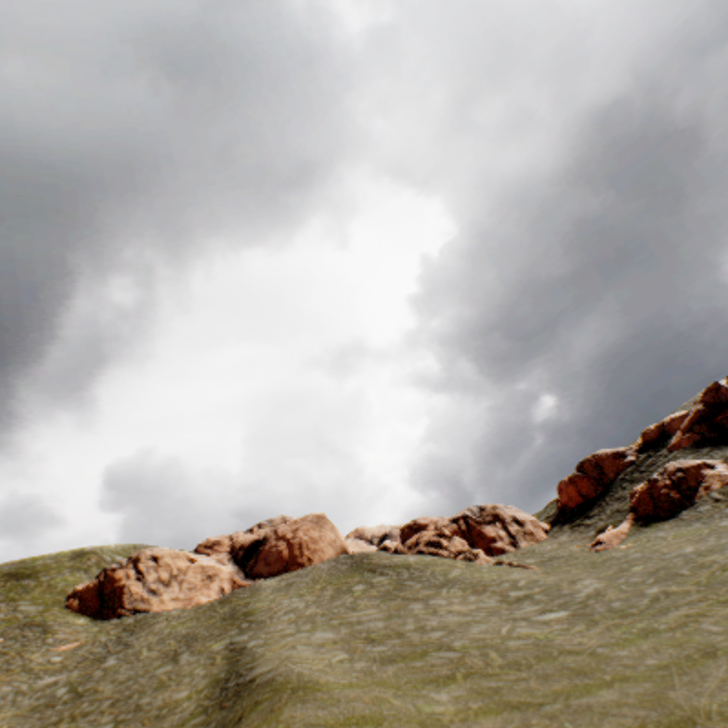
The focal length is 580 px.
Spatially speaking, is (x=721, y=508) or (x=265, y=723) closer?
(x=265, y=723)

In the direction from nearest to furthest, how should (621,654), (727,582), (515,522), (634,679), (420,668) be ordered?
(634,679)
(621,654)
(420,668)
(727,582)
(515,522)

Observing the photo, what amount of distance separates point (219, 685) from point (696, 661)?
1673 cm

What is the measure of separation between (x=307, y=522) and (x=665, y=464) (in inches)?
1171

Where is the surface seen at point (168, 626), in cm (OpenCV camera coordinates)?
(-1311, 1781, 3732)

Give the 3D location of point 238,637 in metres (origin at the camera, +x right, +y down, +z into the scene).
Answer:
(-6.49, 14.22, 28.65)

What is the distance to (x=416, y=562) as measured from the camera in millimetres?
37548

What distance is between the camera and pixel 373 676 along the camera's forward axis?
61.0ft

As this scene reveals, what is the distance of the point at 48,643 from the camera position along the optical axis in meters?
38.6

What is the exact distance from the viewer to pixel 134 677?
27.7 m

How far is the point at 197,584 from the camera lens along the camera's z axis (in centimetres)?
4727

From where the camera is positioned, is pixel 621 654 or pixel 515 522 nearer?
pixel 621 654

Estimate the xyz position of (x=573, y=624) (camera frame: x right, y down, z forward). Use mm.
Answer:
(8091, 10225, 21929)

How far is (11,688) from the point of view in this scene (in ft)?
100

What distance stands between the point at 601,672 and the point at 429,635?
27.3 ft

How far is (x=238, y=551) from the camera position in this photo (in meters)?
52.5

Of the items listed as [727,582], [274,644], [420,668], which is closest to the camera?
[420,668]

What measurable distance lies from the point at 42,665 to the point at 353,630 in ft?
74.1

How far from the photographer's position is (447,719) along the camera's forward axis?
14180mm

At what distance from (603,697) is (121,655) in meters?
29.1

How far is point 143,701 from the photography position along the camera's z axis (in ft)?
77.6

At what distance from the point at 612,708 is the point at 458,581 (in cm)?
1959

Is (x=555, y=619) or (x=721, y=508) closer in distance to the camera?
(x=555, y=619)
